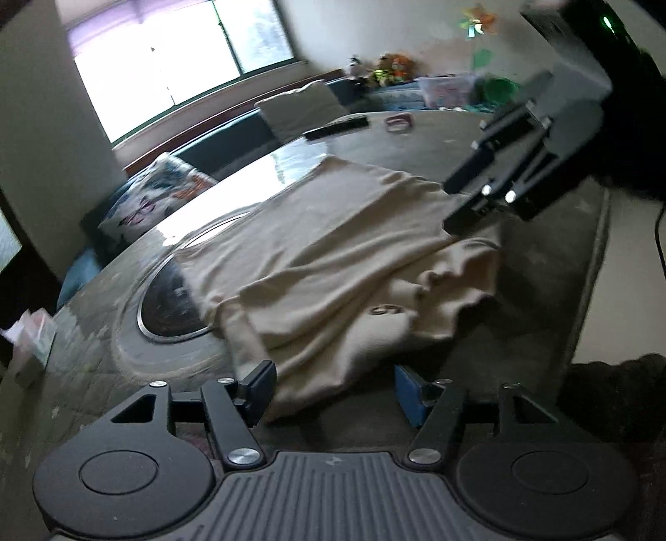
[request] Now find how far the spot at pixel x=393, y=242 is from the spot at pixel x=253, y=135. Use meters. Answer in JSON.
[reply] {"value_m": 1.99}
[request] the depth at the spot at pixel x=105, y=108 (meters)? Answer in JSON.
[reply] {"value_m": 1.69}
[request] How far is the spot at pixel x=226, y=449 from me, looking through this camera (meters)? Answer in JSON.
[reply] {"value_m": 0.06}
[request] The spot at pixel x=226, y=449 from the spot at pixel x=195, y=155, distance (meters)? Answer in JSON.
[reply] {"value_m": 2.02}
